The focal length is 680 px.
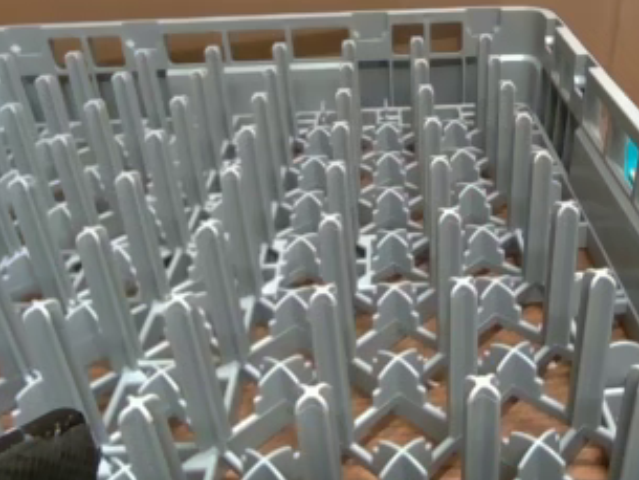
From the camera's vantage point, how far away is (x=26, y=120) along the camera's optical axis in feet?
1.854

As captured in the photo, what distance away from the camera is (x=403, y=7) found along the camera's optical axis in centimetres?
56.6

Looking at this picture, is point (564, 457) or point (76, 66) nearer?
point (564, 457)

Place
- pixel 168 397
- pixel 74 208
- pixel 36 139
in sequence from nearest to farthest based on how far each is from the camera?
1. pixel 168 397
2. pixel 74 208
3. pixel 36 139

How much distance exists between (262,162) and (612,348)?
0.842 feet

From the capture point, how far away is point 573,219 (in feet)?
0.984

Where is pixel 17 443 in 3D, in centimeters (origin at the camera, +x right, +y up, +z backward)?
(-3.5, -2.4, -8.7)

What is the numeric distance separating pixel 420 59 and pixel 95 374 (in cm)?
34.7

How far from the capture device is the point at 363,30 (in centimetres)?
56.2

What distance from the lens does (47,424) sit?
0.307 ft

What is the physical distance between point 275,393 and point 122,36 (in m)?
0.389

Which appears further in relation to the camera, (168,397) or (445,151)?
(445,151)

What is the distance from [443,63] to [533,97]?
8.3 centimetres

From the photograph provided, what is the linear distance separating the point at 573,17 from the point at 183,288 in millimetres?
393

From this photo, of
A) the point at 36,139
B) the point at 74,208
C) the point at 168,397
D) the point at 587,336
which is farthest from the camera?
the point at 36,139

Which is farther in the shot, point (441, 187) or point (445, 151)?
point (445, 151)

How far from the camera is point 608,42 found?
556mm

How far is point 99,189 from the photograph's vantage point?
19.97 inches

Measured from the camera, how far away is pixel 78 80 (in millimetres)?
588

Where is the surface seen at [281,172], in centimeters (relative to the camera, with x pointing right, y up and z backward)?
(-2.5, 4.8, -49.3)

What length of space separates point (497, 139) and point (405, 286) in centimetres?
16.2

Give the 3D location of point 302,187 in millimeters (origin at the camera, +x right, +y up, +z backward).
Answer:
(-10, 36, -472)

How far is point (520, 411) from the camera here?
29.9 cm
